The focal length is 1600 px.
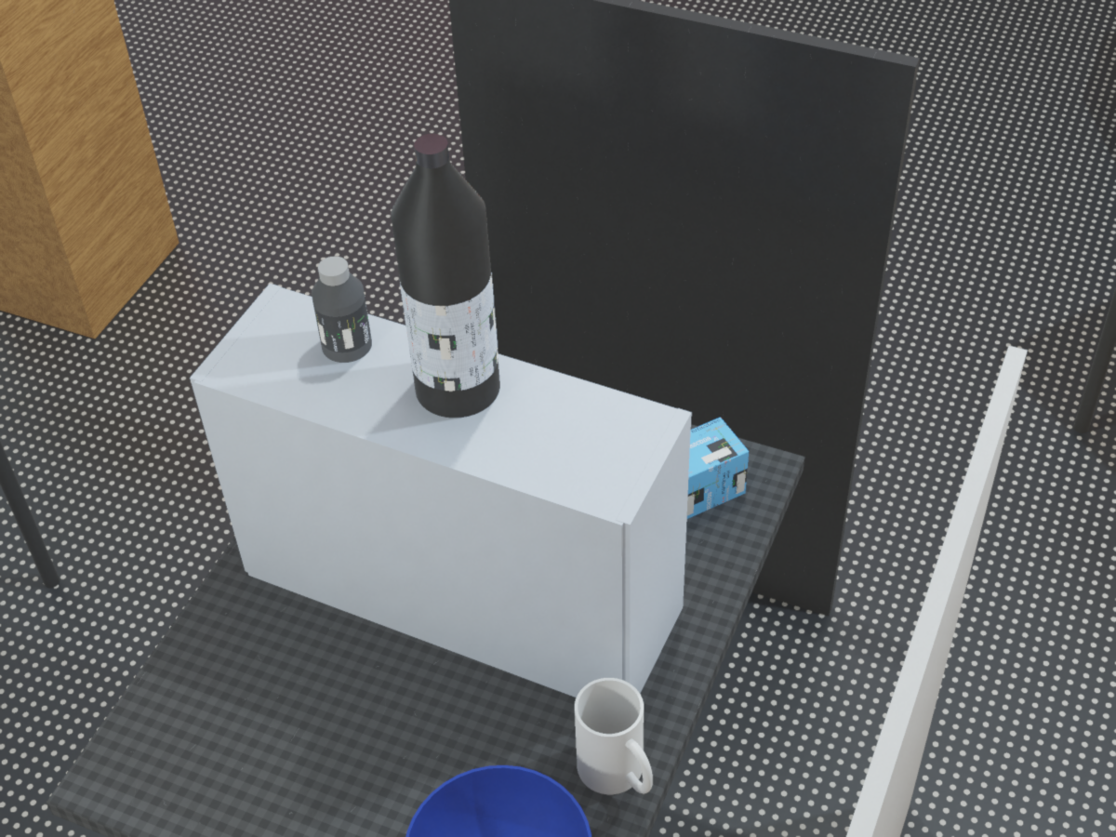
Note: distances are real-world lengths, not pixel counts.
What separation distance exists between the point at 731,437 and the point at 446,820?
0.583m

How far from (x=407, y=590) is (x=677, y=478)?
0.342 metres

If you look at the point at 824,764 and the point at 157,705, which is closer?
the point at 157,705

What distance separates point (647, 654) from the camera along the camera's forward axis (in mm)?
1753

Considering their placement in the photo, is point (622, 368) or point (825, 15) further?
point (825, 15)

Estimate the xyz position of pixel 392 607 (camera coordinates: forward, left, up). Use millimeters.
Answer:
(1811, 187, -215)

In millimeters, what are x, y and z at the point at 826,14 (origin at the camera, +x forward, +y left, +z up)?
(3976, -668, 1006)

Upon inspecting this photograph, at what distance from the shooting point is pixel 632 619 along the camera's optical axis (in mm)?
1640

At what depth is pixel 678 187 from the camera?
86.53 inches

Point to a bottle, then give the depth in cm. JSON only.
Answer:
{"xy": [340, 312], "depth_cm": 162.4}

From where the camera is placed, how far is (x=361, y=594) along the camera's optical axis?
182.2 cm

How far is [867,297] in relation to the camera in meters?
2.200

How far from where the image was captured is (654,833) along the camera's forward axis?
97.16 inches

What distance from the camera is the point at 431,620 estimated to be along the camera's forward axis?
5.888 feet

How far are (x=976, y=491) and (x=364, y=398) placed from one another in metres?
0.632

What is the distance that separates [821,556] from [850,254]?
65.3 cm

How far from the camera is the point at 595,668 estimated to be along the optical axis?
1.714 metres

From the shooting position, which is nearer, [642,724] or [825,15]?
[642,724]
